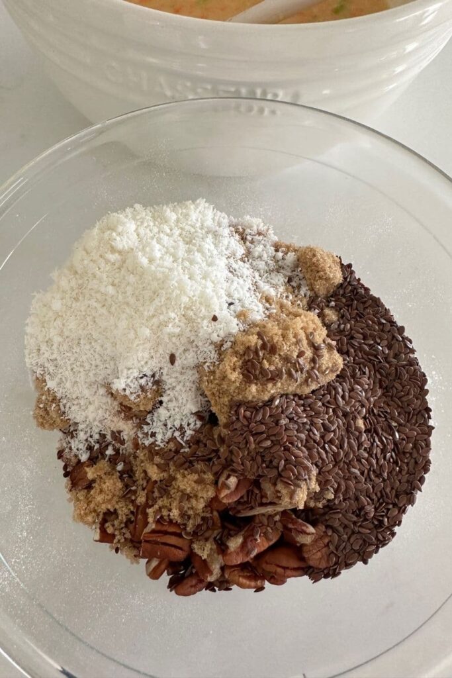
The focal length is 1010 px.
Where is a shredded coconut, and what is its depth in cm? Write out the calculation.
Pixel: (149, 311)
Edge pixels: (52, 390), (261, 222)
Span in the image = √((261 - 52)² + (390 - 222)²) = 268 px
Real span ≈ 10.7 cm
Distance from the camera = focal length × real span / span in the image = 1010 × 10.7 / 268 = 40.3 cm
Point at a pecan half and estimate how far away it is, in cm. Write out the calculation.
Pixel: (251, 544)
Edge pixels: (224, 561), (276, 529)
Span in the image = √((276 - 224)² + (561 - 529)²) = 61 px
Real span ≈ 2.4 cm
Distance from the camera = focal length × real span / span in the image = 1010 × 2.4 / 61 = 39.7 cm
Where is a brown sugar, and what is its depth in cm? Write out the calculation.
Pixel: (272, 361)
Edge pixels: (205, 393), (326, 334)
Span in the image = √((326 - 205)² + (393 - 334)²) = 135 px
Real span ≈ 5.2 cm
Distance from the camera = focal length × real span / span in the image = 1010 × 5.2 / 135 = 38.9 cm
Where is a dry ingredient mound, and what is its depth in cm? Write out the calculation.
Pixel: (226, 400)
Edge pixels: (63, 267), (392, 535)
Span in the image = √((392 - 63)² + (535 - 267)²) = 424 px
Real span ≈ 16.7 cm
Distance from the camera = focal length × real span / span in the image = 1010 × 16.7 / 424 = 39.8 cm
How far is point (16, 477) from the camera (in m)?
0.42
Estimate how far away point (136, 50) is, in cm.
36.4
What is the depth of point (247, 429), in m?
0.38
